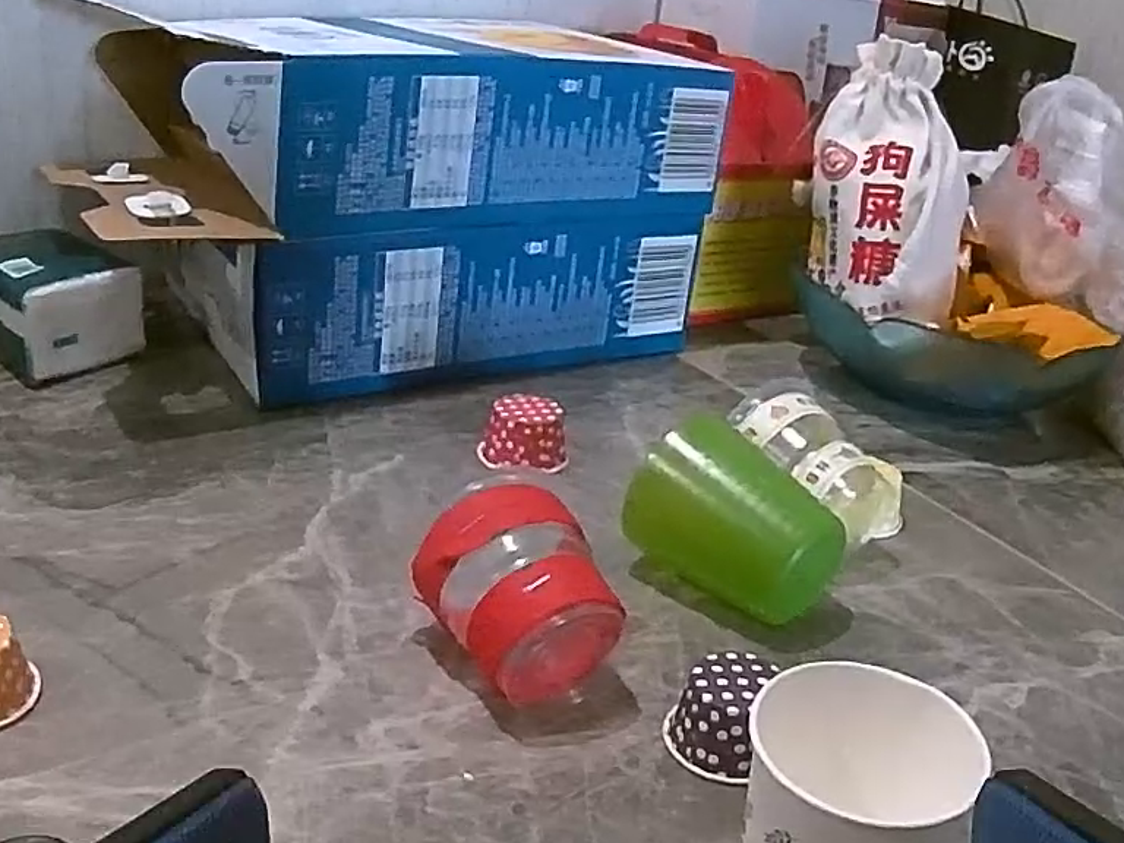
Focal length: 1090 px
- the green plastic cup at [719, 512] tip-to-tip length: 4 in.
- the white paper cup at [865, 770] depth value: 13 in.
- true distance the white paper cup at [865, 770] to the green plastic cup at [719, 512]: 7 in.
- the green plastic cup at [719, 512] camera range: 18 in.
